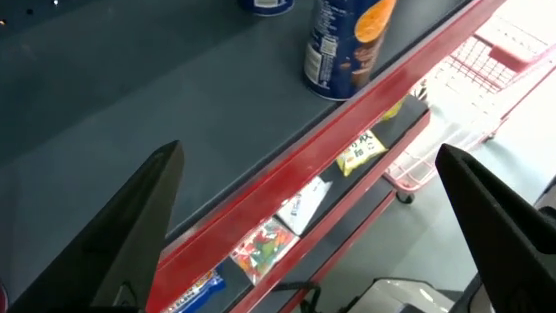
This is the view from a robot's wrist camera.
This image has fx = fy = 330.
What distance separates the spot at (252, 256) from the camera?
roughly 62.0 centimeters
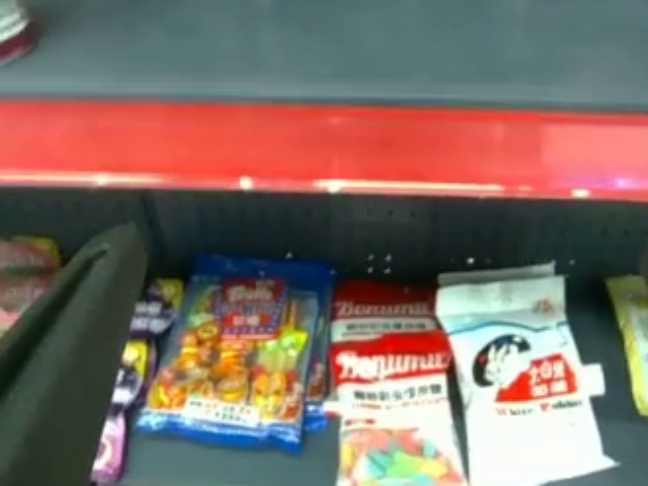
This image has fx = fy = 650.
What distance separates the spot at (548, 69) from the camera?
roughly 32.4 centimeters
